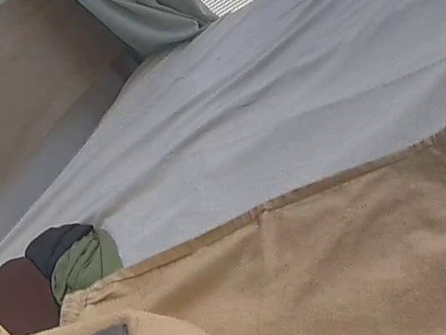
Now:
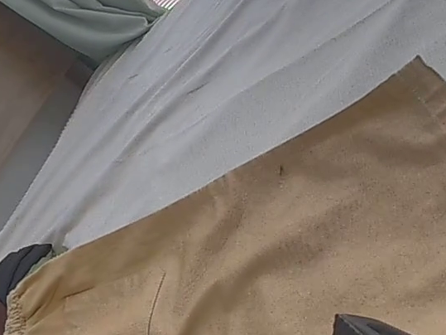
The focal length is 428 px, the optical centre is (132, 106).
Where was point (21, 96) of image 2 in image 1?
[67, 78]
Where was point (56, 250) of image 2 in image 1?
[98, 232]
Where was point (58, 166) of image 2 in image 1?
[97, 150]
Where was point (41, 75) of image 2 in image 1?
[89, 60]
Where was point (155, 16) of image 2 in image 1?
[207, 21]
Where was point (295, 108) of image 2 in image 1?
[340, 142]
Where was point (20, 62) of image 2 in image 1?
[69, 44]
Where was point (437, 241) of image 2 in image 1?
[445, 279]
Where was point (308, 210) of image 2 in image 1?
[343, 235]
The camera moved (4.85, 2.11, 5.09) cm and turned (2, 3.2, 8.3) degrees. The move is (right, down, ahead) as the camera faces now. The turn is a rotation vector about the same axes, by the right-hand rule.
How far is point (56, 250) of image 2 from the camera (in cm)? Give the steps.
Same point in image 1: (98, 232)
Lens distortion: small
Without the rotation = (98, 232) rotated by (-2, -3.2, -8.3) degrees = (93, 254)
Shift in x = 93 - 56 = 37 px
Pixels from centre = 93 - 132 = -39 px
Depth = (focal length * move right - pixels from centre * move ahead) / shift = (428 * 4.85 - (-39) * 5.09) / 37 = (2075.8 - (-198.51)) / 37 = 2274.31 / 37 = 61.5 cm
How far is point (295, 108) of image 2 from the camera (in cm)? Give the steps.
Same point in image 1: (340, 142)
Lens distortion: too large to triangulate
Depth by eye ~ 39.0 cm
